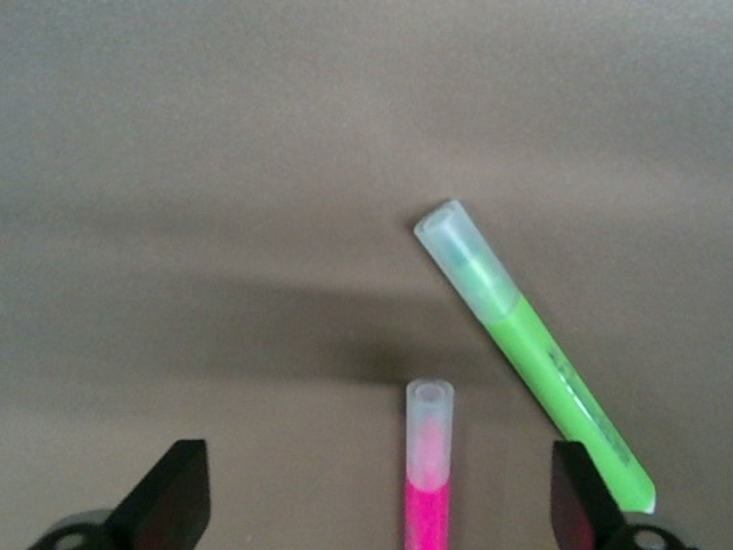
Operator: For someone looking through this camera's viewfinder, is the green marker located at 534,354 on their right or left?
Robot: Right.
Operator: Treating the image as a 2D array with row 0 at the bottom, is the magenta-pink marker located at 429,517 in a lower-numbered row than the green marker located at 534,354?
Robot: Yes.
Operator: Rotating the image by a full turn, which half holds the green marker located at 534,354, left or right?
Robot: Right.
